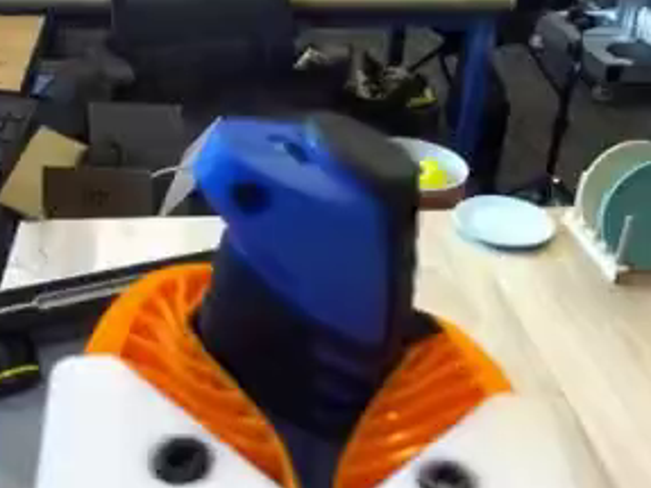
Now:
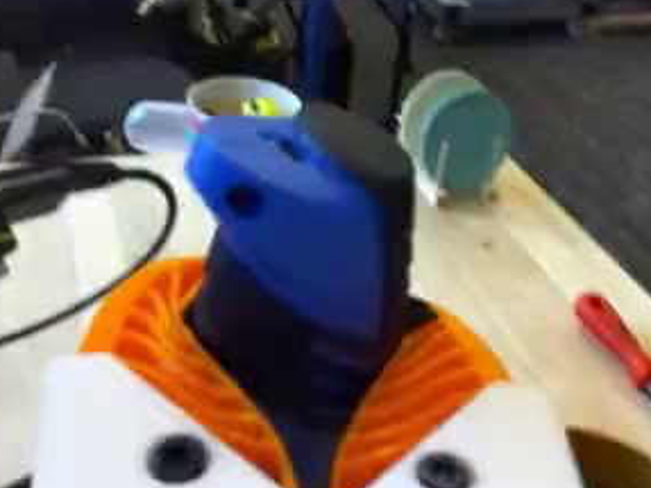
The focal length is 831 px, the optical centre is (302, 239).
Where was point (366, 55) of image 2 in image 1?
[520, 114]
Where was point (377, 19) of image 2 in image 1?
[534, 77]
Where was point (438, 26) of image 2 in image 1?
[599, 85]
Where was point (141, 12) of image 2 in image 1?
[298, 68]
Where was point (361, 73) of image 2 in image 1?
[515, 132]
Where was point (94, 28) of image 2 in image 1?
[254, 83]
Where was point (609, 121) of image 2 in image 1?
out of view
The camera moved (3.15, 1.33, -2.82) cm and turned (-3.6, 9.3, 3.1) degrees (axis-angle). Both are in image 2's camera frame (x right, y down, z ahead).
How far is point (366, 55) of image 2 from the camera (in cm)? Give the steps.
Same point in image 1: (520, 114)
Lens distortion: small
Corrected for the turn = (520, 114) rotated by (3.6, -9.3, -3.1) degrees = (374, 56)
Shift in x = 374 - 366 = 8 px, too small to triangulate
Depth by eye ≈ 307.9 cm
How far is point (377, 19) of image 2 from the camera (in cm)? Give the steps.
Same point in image 1: (534, 77)
Lens distortion: small
Corrected for the turn = (534, 77) rotated by (3.6, -9.3, -3.1) degrees = (386, 19)
Shift in x = 386 - 377 = 9 px, too small to triangulate
Depth by eye ≈ 338.3 cm
